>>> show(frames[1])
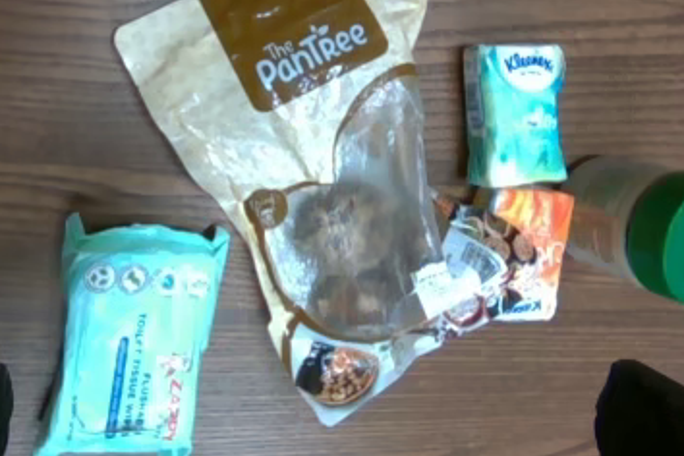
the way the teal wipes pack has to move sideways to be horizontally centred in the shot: right.
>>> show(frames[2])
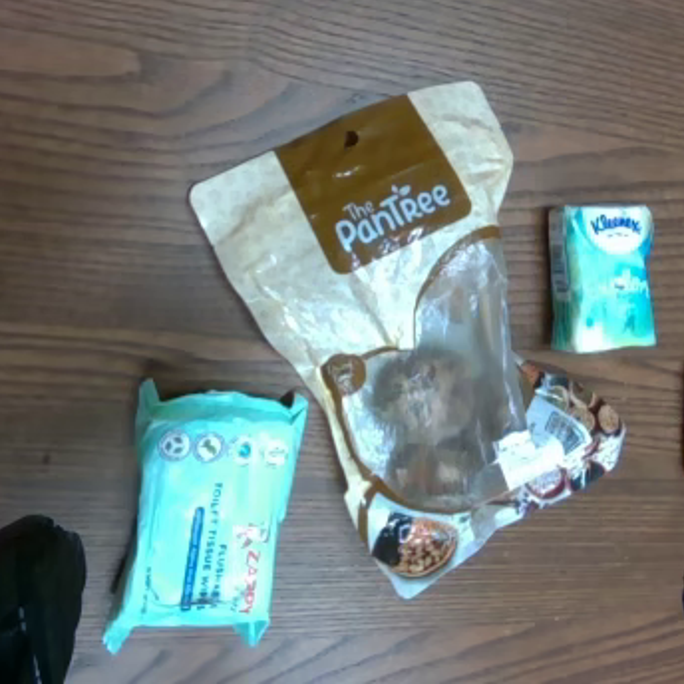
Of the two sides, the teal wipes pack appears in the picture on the right.
